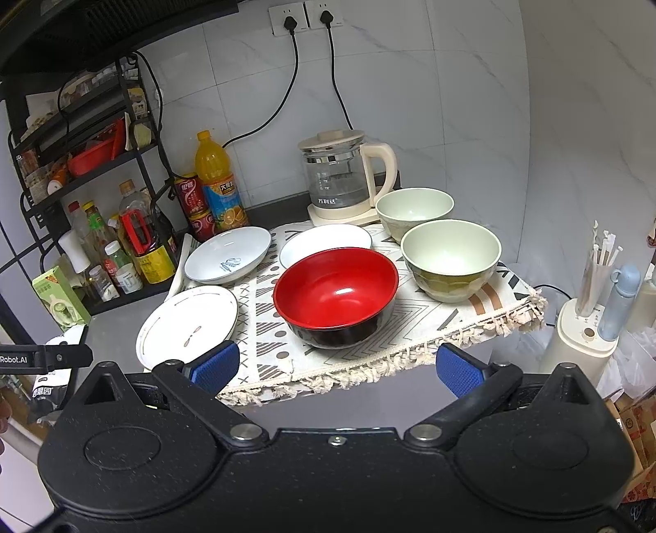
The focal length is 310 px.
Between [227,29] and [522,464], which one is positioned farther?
[227,29]

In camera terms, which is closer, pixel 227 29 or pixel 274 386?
pixel 274 386

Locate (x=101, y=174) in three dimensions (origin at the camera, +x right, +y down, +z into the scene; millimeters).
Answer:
(-488, -199, 462)

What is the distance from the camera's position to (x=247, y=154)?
2.322 ft

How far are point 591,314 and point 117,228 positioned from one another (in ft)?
4.038

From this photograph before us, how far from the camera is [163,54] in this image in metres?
0.497

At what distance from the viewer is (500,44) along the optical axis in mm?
666

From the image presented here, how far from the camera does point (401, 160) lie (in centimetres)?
82.4

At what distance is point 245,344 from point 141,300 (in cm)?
36.2

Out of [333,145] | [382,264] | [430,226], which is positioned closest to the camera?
[382,264]

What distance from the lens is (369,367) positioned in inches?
15.68

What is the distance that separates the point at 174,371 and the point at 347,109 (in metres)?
0.772

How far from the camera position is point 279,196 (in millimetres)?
789

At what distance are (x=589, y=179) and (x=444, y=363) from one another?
984 millimetres

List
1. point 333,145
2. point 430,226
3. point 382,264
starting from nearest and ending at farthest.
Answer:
point 382,264
point 430,226
point 333,145

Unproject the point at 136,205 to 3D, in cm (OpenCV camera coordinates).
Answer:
(-42.1, -13.6, 52.5)

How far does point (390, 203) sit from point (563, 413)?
1.938 ft

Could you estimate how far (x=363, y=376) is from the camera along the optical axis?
39.4cm

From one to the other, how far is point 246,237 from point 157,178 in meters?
0.296

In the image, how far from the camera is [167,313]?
504mm

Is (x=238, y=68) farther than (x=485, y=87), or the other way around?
(x=485, y=87)

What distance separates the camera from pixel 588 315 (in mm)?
623

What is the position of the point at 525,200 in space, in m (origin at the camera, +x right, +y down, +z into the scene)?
(0.743, -0.278, 1.026)
